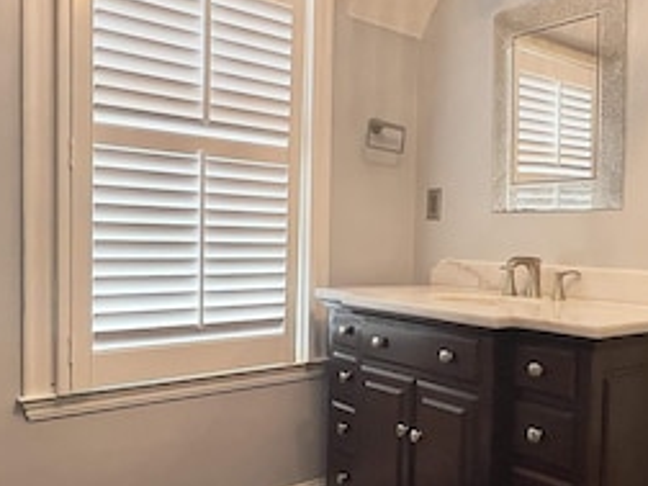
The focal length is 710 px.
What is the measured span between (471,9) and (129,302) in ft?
5.39

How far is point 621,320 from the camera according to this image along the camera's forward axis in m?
1.68

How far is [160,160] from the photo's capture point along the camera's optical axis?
2.46 metres

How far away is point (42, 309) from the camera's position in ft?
7.42

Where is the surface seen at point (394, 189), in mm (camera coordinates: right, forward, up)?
(315, 2991, 217)

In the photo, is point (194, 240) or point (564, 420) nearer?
point (564, 420)

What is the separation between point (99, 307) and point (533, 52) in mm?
1669

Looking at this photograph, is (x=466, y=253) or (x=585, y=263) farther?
(x=466, y=253)

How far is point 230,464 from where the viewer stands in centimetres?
257

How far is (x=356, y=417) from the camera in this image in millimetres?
2371

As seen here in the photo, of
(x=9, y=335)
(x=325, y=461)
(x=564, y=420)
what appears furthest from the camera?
(x=325, y=461)

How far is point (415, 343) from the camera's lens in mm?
2082

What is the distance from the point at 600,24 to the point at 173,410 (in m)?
1.90

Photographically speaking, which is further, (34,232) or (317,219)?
(317,219)

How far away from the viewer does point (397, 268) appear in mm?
3000

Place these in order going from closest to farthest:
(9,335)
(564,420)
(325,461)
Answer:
(564,420), (9,335), (325,461)

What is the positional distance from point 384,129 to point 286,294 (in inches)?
30.5

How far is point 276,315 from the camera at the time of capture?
2.69 meters

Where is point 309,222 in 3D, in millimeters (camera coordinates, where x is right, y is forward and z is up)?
(-28, 2749, 67)

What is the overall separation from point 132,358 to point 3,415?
368 mm

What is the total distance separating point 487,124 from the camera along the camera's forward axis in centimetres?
268

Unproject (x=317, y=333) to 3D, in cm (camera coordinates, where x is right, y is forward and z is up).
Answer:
(-1, 277, -35)

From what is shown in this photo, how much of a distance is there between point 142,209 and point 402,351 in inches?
36.8
